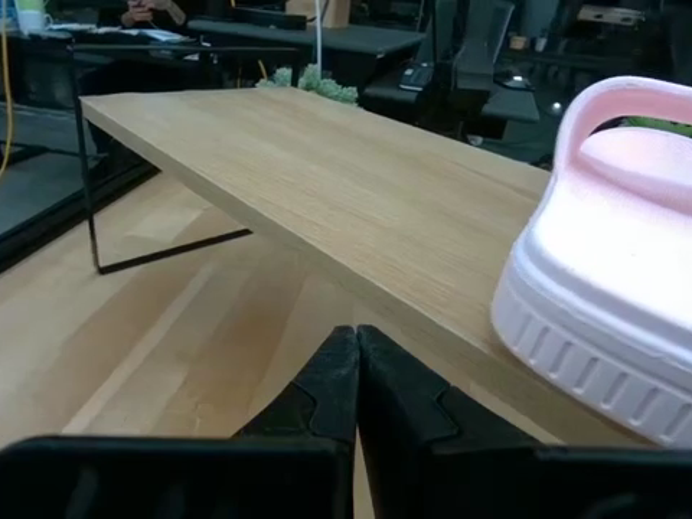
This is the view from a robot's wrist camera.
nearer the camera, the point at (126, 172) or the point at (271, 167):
the point at (271, 167)
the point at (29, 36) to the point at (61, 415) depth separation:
1.65 metres
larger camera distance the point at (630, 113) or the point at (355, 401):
the point at (630, 113)
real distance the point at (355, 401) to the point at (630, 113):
0.22 metres
